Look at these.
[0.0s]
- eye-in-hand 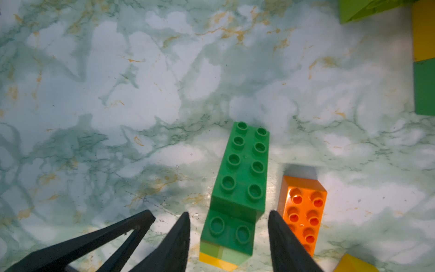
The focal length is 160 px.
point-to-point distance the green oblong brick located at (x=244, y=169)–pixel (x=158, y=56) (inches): 4.8
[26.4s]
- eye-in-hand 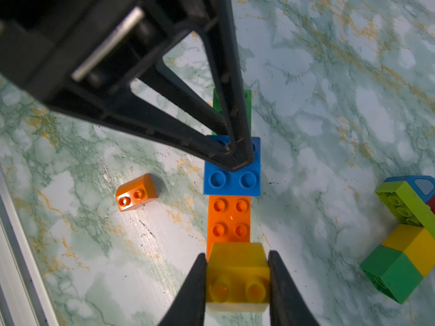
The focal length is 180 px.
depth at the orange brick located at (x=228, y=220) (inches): 4.6
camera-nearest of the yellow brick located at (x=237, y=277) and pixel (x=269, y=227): yellow brick located at (x=237, y=277)
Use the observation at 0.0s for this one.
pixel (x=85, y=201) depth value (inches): 7.6
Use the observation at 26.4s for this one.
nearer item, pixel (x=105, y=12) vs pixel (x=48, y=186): pixel (x=105, y=12)
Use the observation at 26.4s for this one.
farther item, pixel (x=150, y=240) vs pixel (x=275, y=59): pixel (x=275, y=59)
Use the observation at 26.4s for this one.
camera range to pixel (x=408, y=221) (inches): 8.1
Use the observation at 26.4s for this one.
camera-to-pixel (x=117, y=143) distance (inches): 9.4
